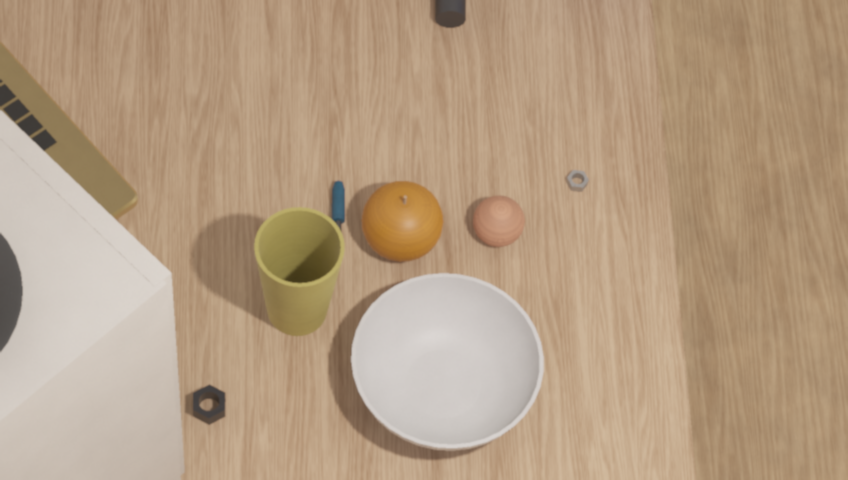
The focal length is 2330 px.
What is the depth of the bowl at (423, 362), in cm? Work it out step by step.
Real size: about 15.0 cm
Edge pixels: (352, 362), (542, 362)
Size in pixels = 542 - 352 = 190 px
Depth = focal length * real size / size in pixels = 2330 * 15.0 / 190 = 183.9 cm
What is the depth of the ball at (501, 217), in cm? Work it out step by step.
Real size: about 4.1 cm
Edge pixels: (481, 239), (516, 203)
Size in pixels = sqrt((516 - 481)^2 + (239 - 203)^2) = 50 px
Depth = focal length * real size / size in pixels = 2330 * 4.1 / 50 = 191.1 cm
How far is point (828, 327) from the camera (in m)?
2.675
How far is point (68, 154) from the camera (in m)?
1.937
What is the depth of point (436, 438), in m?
1.836
